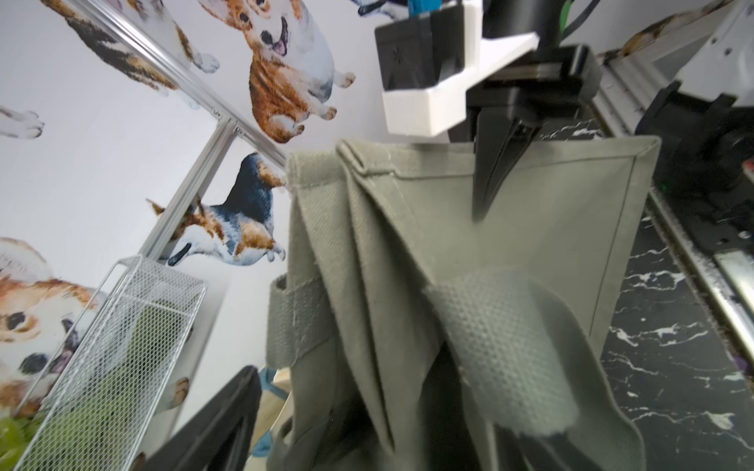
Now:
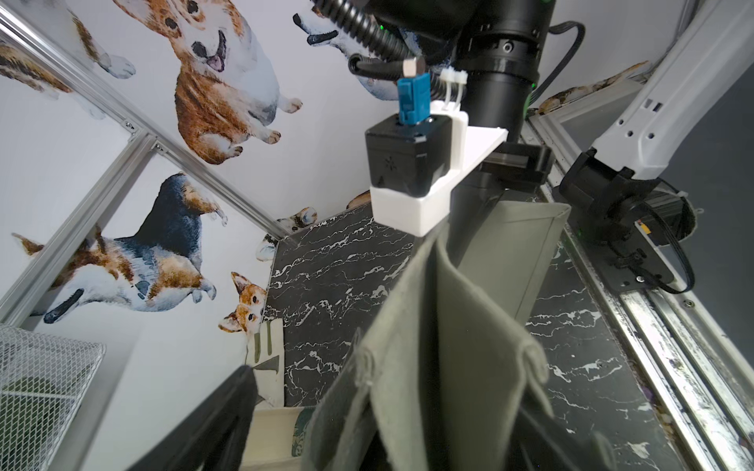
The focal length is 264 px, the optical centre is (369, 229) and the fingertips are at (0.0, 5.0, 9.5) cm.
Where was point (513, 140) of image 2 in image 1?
[546, 48]
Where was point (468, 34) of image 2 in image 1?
out of view
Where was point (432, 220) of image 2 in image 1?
[444, 120]
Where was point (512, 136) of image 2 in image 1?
[546, 44]
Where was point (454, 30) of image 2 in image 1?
out of view
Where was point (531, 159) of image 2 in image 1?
[565, 63]
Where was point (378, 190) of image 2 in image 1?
[389, 94]
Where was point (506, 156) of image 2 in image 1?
[539, 67]
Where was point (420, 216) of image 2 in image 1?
[430, 110]
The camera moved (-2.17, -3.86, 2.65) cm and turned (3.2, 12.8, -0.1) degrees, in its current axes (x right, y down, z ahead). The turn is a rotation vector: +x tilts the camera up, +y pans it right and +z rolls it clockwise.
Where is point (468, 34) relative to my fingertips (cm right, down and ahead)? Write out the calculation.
In image 1: out of view, so can't triangulate
Depth ≈ 16.9 cm
Right of the camera ≈ 6.4 cm
Down from the camera ≈ -11.7 cm
From the fingertips = (right, down, depth) - fingertips = (6.4, -11.7, 16.9) - (0.0, 5.0, 9.5) = (6.4, -16.7, 7.4) cm
Between the fingers? no
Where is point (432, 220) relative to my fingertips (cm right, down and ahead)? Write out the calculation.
In image 1: (444, 120)
Lens distortion: small, but non-square pixels can throw off triangulation
Depth ≈ 12.6 cm
Right of the camera = (x - centre x) × depth / focal length = (432 - 369) × 12.6 / 264 = 3.0 cm
Down from the camera = (y - centre y) × depth / focal length = (220 - 229) × 12.6 / 264 = -0.4 cm
From the fingertips = (right, down, depth) - fingertips = (3.0, -0.4, 12.6) - (0.0, 5.0, 9.5) = (3.0, -5.4, 3.1) cm
Between the fingers? no
